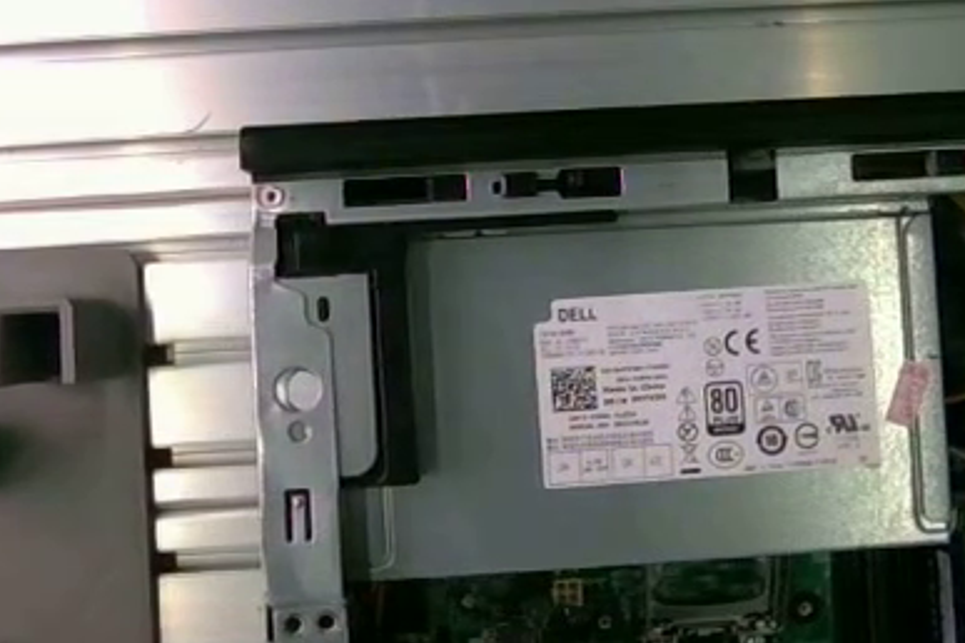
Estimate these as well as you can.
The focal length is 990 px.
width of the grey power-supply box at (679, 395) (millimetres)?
78 mm
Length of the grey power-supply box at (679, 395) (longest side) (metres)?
0.111 m
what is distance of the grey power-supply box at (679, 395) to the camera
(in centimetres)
22.5 cm
